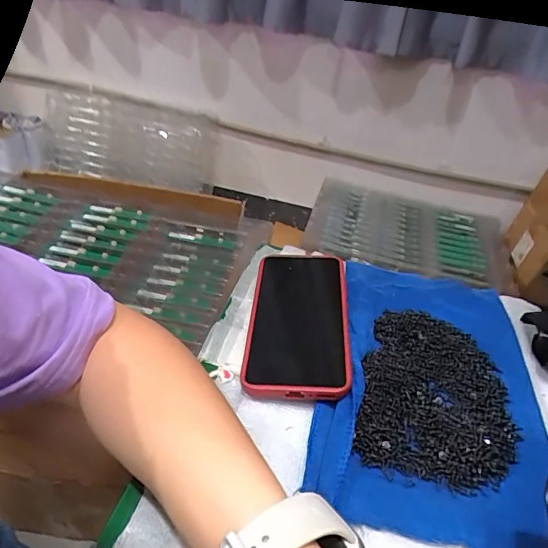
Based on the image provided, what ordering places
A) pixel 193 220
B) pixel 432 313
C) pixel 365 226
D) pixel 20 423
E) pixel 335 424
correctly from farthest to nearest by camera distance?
pixel 365 226 > pixel 193 220 > pixel 20 423 > pixel 432 313 > pixel 335 424

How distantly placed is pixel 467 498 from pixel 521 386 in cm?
11.8

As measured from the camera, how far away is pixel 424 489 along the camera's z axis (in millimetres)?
281

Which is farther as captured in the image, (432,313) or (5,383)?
(432,313)

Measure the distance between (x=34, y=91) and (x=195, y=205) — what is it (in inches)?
45.76

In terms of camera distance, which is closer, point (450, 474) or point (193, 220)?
point (450, 474)

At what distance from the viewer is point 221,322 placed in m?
0.39

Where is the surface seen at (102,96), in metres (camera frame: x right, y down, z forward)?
(-0.606, -0.626, 1.607)

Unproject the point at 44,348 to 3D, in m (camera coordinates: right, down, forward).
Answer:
(-0.135, 0.044, 0.269)

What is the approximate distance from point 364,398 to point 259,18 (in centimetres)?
137.6

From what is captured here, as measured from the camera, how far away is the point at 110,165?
5.364 feet

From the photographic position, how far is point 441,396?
0.34 metres

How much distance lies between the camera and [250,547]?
0.544 ft

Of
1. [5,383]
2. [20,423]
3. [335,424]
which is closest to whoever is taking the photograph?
[5,383]

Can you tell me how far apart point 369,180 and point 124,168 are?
884 millimetres

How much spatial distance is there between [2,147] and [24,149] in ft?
0.37

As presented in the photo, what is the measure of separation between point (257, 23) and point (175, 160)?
0.53 meters

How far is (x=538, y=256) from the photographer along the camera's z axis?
1380 millimetres

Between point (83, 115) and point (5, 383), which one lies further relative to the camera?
point (83, 115)

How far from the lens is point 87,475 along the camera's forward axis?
75.4cm

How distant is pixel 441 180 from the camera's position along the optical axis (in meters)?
1.54

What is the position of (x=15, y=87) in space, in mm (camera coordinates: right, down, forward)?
(-991, -716, 1745)

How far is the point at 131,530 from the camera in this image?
254mm
